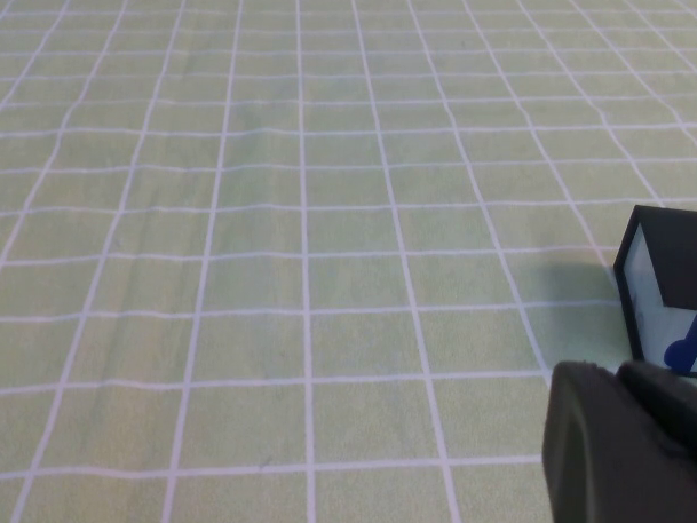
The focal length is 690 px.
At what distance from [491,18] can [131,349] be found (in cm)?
44.3

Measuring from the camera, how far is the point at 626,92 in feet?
1.649

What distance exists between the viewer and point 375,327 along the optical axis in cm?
31.9

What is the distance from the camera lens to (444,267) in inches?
13.87

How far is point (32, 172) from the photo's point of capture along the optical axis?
0.407 metres

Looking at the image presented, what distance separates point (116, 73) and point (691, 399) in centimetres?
48.8

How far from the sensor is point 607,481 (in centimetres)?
7.7

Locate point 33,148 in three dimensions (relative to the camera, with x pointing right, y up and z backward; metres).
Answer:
(-0.193, 0.070, -0.427)

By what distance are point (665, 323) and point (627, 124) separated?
8.60 inches

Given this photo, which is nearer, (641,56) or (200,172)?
(200,172)

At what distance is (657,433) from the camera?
0.289 ft

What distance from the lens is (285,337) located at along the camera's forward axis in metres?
0.313

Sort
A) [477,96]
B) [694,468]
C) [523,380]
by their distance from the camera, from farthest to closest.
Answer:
[477,96]
[523,380]
[694,468]

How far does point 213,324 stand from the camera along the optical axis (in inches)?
12.50

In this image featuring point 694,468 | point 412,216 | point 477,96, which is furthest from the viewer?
point 477,96

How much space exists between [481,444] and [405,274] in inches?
4.05

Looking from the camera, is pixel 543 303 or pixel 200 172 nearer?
pixel 543 303

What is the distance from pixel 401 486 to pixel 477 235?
16.0cm

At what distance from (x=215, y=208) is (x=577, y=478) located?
1.039ft

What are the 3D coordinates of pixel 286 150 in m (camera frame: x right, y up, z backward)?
(-0.039, 0.070, -0.433)

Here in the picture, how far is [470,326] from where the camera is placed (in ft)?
1.053

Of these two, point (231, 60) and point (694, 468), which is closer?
point (694, 468)

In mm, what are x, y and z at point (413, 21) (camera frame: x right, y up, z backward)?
(55, 204, -592)
